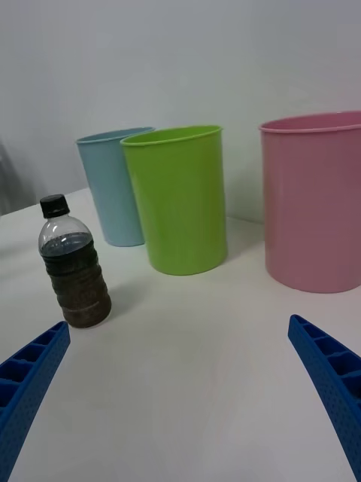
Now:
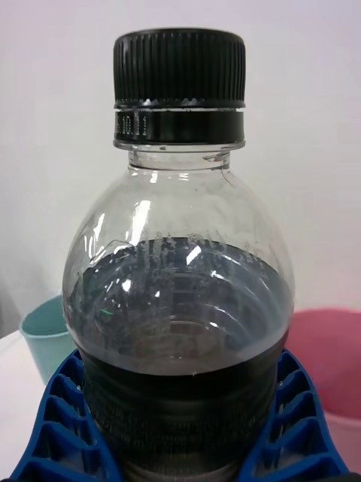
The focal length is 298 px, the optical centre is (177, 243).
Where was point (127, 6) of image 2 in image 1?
out of view
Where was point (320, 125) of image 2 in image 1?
out of view
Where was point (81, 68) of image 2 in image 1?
out of view
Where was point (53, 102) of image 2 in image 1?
out of view
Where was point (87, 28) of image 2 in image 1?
out of view
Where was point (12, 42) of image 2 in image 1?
out of view
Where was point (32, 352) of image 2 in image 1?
[85, 161]
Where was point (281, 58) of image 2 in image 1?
out of view
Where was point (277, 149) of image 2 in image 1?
out of view
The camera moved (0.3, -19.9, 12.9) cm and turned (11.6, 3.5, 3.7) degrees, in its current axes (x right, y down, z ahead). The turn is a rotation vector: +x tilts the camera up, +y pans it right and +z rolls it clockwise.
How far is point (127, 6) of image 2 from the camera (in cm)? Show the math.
Same point in image 1: out of view, so can't triangulate
Depth: about 44.6 cm
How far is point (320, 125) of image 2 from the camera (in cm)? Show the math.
Same point in image 1: out of view, so can't triangulate
Depth: about 32.8 cm
